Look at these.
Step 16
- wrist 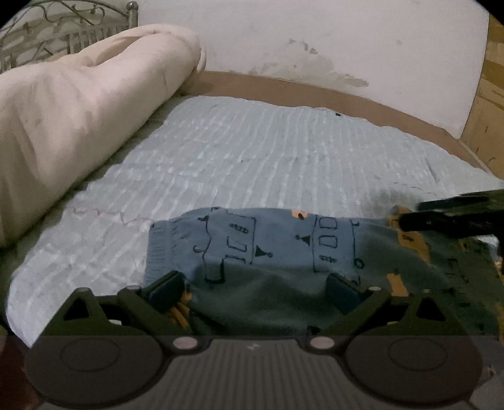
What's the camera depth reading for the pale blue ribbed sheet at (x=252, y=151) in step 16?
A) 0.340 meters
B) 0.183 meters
A)
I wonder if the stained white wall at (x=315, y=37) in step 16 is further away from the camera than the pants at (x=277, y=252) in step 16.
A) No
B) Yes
B)
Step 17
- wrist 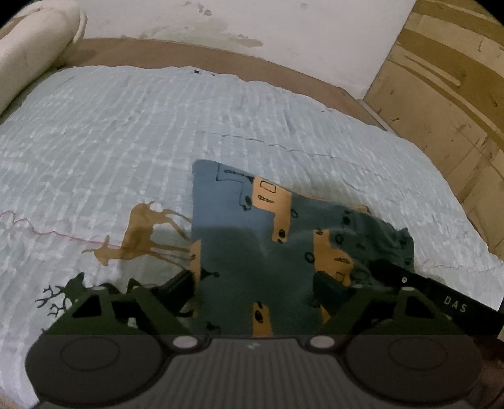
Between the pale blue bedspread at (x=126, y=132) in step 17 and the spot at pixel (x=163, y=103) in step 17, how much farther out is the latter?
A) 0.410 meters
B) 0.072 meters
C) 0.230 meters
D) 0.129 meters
B)
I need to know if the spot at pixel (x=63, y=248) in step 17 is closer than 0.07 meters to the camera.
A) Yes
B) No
B)
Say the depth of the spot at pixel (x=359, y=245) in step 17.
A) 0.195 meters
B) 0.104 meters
A)
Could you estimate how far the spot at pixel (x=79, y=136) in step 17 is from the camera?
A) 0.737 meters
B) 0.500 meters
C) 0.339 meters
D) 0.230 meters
D)
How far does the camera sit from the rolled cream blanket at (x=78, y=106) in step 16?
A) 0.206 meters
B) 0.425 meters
A)
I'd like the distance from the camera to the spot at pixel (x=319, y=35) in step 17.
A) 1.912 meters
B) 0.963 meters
B)
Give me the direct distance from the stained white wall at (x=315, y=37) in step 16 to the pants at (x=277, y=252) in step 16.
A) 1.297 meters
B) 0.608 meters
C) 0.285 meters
A)
